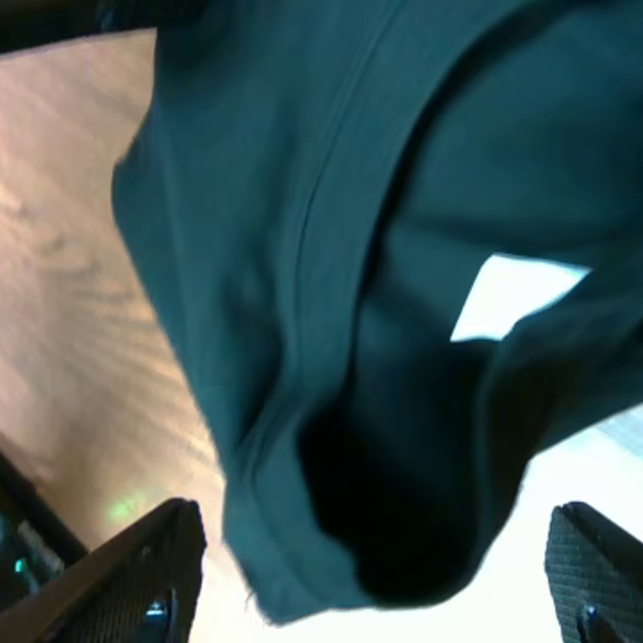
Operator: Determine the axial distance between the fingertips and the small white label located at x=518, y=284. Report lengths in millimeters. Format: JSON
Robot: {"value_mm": 102}
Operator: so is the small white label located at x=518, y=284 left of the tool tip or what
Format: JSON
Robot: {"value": false}
